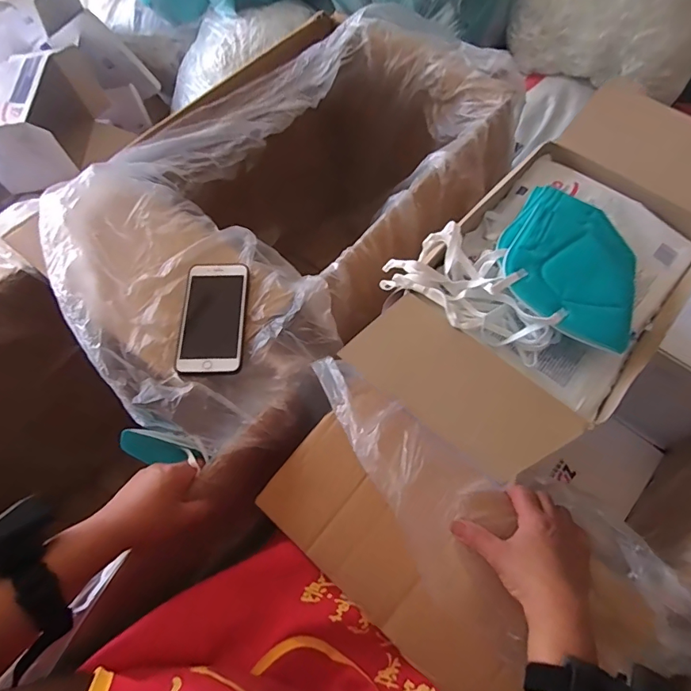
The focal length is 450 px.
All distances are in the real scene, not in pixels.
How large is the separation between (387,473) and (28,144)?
1261 mm

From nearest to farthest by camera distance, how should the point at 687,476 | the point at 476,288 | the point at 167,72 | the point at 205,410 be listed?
the point at 476,288 → the point at 205,410 → the point at 687,476 → the point at 167,72

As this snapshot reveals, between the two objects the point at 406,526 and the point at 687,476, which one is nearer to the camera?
the point at 406,526

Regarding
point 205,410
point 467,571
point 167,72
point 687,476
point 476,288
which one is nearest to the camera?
point 476,288

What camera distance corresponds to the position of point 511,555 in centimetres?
43.2

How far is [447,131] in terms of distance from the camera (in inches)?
33.84

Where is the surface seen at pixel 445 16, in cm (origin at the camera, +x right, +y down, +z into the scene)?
(23.7, -78.1, 108.7)

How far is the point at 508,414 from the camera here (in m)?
0.45

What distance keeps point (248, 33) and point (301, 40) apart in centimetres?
45.4

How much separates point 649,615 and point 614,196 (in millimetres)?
420

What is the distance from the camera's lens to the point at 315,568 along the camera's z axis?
1.640ft

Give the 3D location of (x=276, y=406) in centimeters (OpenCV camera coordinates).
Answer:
(-8.3, 7.3, 53.6)

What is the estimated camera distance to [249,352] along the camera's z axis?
21.69 inches

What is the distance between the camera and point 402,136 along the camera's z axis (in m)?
1.10

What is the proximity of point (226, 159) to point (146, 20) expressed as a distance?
106.1 centimetres

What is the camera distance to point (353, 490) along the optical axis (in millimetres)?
512

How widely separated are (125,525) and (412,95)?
2.977 feet

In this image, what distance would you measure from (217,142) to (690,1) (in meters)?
1.04

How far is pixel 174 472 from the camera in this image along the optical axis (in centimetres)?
46.9

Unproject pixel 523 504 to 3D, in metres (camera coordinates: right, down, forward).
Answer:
(0.183, 0.164, 0.464)

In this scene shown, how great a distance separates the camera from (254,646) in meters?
0.44

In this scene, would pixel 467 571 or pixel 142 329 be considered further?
pixel 142 329

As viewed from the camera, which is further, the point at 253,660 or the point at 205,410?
the point at 205,410
